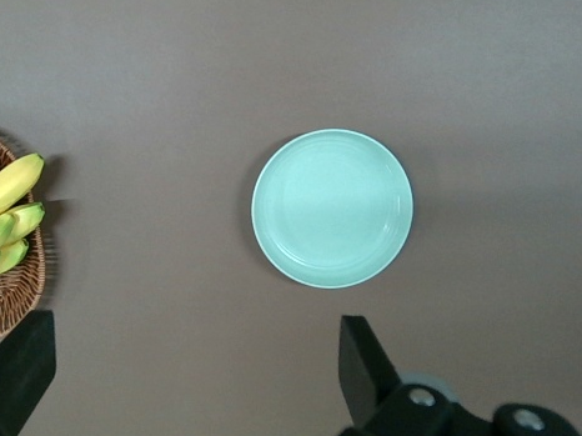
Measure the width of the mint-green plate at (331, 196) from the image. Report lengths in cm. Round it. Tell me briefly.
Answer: Approximately 20 centimeters.
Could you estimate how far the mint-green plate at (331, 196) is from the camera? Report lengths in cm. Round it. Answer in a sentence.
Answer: It's roughly 61 centimeters from the lens.
